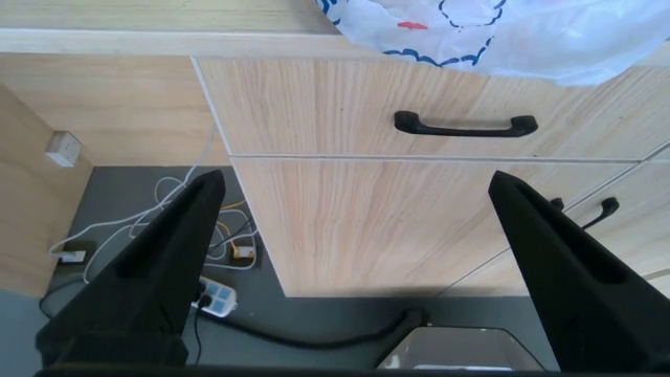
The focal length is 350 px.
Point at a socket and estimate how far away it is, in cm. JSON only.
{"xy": [63, 150], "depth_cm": 99.7}
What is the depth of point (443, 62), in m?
0.21
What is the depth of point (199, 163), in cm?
113.9
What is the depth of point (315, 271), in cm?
75.3
